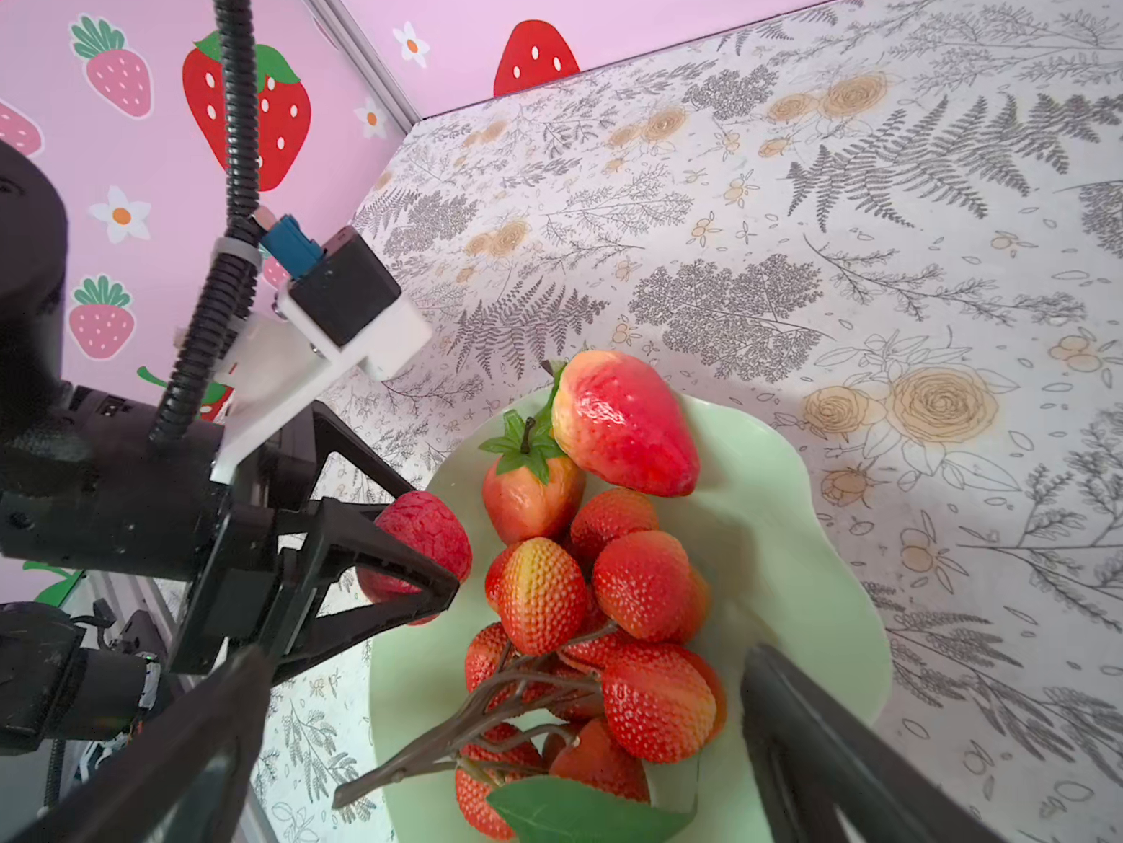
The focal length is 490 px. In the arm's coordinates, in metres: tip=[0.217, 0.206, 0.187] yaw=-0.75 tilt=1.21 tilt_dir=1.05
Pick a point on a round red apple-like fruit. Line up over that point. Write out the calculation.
Round red apple-like fruit: pixel (424, 535)
Where the gripper would land: (657, 730)
Offset right in the image: about -0.067 m
Offset up in the image: about 0.062 m
Image right, in the arm's axes = (cos(yaw), sin(yaw)) = (cos(-0.75), sin(-0.75)) = (0.732, -0.682)
Image up, in the arm's axes = (-sin(yaw), cos(yaw)) = (0.682, 0.732)
Move = offset right * image right + offset up * image up = -0.067 * (0.732, -0.682) + 0.062 * (0.682, 0.732) = (-0.007, 0.091) m
Target = tip + move = (0.217, 0.206) + (-0.007, 0.091) = (0.210, 0.297) m
Length of the move = sqrt((-0.007)^2 + 0.091^2) = 0.091 m
Lined up to begin with (within 0.02 m)? 0.091 >= 0.02, so no
